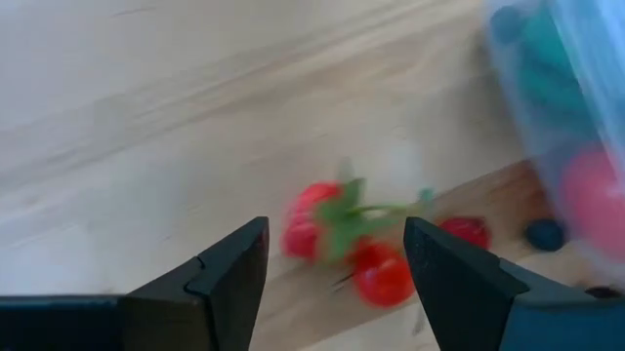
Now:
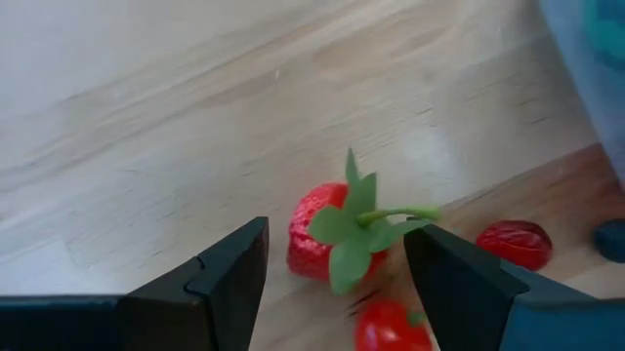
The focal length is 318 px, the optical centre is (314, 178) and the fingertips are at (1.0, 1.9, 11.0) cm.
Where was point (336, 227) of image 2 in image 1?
[327, 216]
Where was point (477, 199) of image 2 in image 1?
[436, 199]
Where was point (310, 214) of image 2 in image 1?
[304, 206]
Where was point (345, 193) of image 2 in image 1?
[336, 192]
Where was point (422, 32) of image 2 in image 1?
[397, 63]
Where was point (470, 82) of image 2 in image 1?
[434, 104]
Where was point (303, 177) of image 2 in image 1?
[298, 176]
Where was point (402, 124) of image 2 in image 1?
[381, 135]
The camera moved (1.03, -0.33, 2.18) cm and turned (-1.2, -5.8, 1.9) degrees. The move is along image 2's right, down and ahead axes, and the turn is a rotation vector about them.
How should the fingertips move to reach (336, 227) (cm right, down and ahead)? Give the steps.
In image 1: (327, 216)
Lens distortion: small
With the camera's turn undone = (327, 216) rotated by (1.2, 5.8, -1.9) degrees = (361, 209)
Disparity in x = 361 − 336 = 25 px
Pixels from centre = 361 − 314 = 47 px
Depth = (focal length × move right − pixels from centre × move ahead) ÷ disparity = (318 × 1.03 − 47 × 2.18) ÷ 25 = (327.54 − 102.46) ÷ 25 = 225.08 ÷ 25 = 9.0 cm
Right of the camera = (x − centre x) × depth ÷ focal length = (336 − 314) × 9.0 ÷ 318 = 0.6 cm
Down from the camera = (y − centre y) × depth ÷ focal length = (227 − 178) × 9.0 ÷ 318 = 1.4 cm
From the fingertips = (right, down, depth) − fingertips = (0.6, 1.4, 9.0) − (1.0, 1.9, 11.0) = (-0.4, -0.5, -2.0) cm
Is that point where the fingertips would close? maybe
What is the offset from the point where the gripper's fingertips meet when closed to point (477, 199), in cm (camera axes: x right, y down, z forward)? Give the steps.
In image 1: (436, 199)
Lens distortion: small
With the camera's turn undone = (436, 199) rotated by (1.2, 5.8, -1.9) degrees = (475, 188)
Disparity in y = 188 − 199 = -11 px
Pixels from centre = 188 − 178 = 10 px
Depth = (focal length × move down − pixels from centre × move ahead) ÷ disparity = (318 × (-0.33) − 10 × 2.18) ÷ (-11) = (-104.94 − 21.8) ÷ (-11) = -126.74 ÷ (-11) = 11.5 cm
Right of the camera = (x − centre x) × depth ÷ focal length = (477 − 314) × 11.5 ÷ 318 = 5.9 cm
Down from the camera = (y − centre y) × depth ÷ focal length = (199 − 178) × 11.5 ÷ 318 = 0.8 cm
From the fingertips = (right, down, depth) − fingertips = (5.9, 0.8, 11.5) − (1.0, 1.9, 11.0) = (4.9, -1.1, 0.5) cm
Is that point where the fingertips would close? maybe
